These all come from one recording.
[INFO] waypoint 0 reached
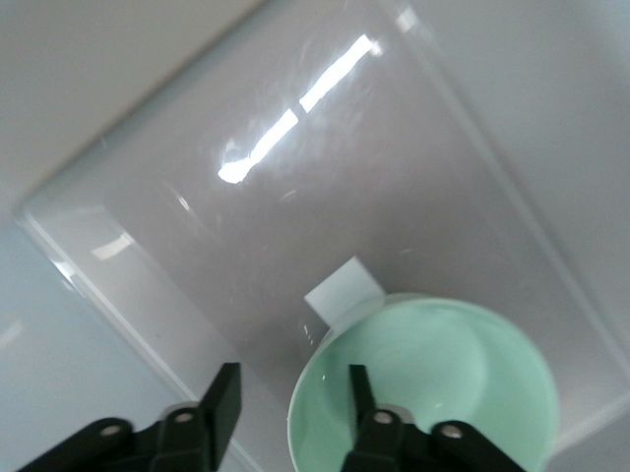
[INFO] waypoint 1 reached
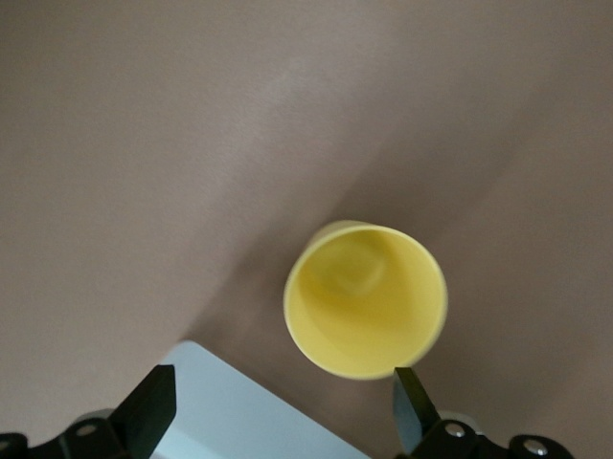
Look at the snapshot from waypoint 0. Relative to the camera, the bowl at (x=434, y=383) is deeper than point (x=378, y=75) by 0.031m.
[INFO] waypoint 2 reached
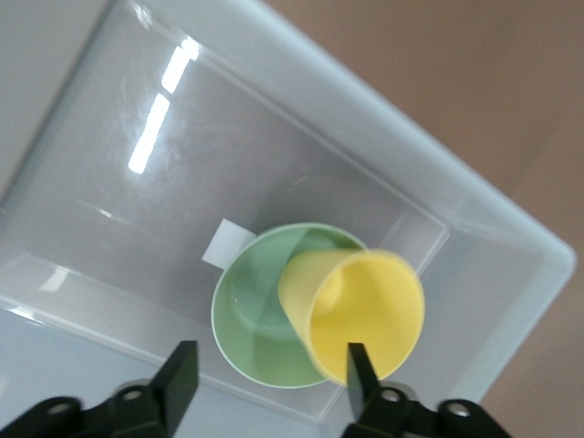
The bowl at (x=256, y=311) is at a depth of 0.282m.
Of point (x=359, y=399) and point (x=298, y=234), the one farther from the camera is point (x=298, y=234).
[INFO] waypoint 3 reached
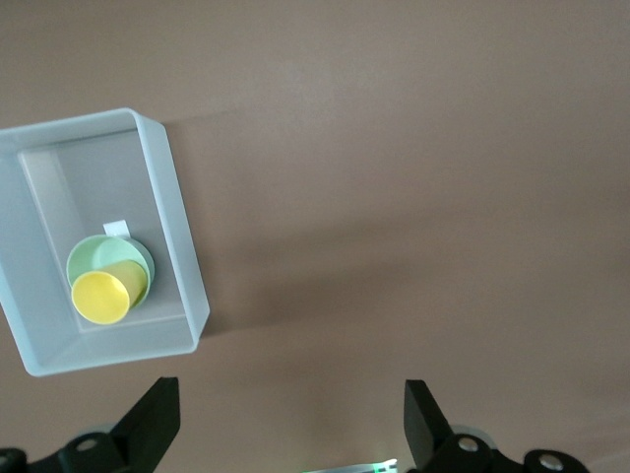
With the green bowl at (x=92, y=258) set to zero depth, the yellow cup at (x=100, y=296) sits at -0.090m.
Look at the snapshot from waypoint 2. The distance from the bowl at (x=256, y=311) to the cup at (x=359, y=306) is 0.082m.
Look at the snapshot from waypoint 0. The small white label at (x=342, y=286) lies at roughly 0.206m from the camera.
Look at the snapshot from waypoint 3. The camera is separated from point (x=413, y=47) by 0.521m.
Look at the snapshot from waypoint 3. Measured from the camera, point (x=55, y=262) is 0.593m away.
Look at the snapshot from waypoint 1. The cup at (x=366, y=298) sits 0.253m from the camera.
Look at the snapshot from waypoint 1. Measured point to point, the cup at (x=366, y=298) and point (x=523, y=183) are 0.132m apart.
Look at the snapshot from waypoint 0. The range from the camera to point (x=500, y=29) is 0.184m.
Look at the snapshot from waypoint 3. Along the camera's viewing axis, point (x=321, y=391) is 0.648m out.
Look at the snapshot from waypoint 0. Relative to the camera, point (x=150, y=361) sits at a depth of 0.210m.
